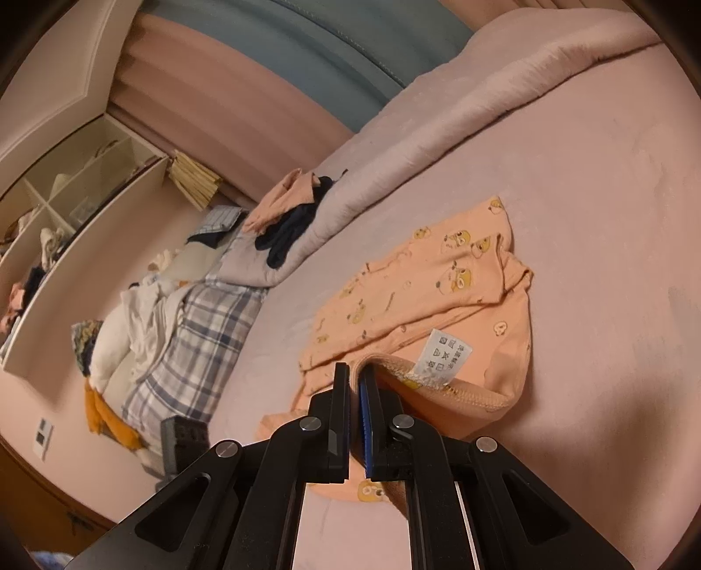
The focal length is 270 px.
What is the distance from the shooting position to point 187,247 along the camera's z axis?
1264mm

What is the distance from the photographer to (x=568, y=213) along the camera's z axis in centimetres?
18.3

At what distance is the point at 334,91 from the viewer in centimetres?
100.1

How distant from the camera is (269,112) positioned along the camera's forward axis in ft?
3.697

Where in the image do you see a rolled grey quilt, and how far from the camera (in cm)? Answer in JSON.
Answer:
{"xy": [416, 132], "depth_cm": 46.4}

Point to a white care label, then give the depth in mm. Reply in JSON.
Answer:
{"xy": [443, 355], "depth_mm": 112}

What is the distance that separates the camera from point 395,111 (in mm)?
805

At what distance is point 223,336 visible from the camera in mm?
856

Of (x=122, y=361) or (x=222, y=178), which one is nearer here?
(x=122, y=361)

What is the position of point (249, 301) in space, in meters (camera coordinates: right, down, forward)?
(-0.376, 0.001, 0.972)

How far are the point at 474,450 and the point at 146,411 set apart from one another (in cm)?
102.2

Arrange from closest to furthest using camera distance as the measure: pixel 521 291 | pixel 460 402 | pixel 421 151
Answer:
pixel 460 402 < pixel 521 291 < pixel 421 151

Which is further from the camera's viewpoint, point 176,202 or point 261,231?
point 176,202

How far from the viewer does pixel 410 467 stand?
64 mm

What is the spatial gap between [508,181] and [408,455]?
342 millimetres

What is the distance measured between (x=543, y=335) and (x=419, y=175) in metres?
0.453

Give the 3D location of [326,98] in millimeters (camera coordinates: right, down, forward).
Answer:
(-112, -973, 1038)

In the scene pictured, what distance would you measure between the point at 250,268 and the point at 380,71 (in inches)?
40.91

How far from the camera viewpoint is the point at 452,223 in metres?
0.319
